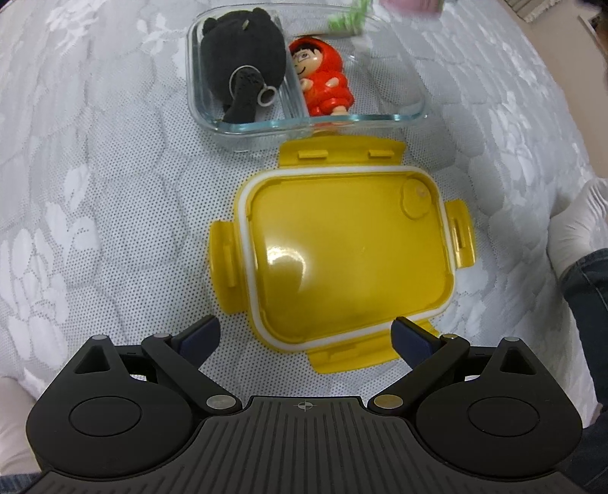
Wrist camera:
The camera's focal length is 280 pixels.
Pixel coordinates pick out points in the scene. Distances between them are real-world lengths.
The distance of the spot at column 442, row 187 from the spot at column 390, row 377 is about 185 millimeters.
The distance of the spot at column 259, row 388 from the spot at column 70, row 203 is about 210 millimeters.
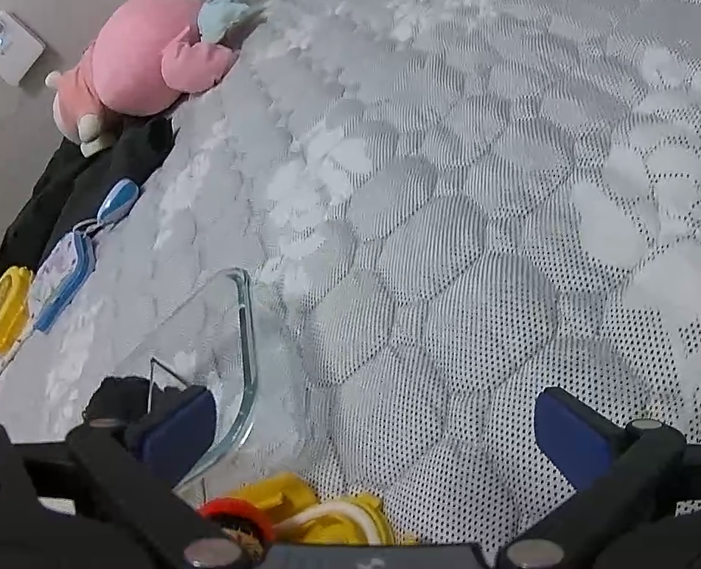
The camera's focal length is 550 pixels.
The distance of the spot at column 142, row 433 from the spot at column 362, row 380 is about 196 millimeters.
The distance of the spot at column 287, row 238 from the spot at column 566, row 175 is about 222 millimeters.
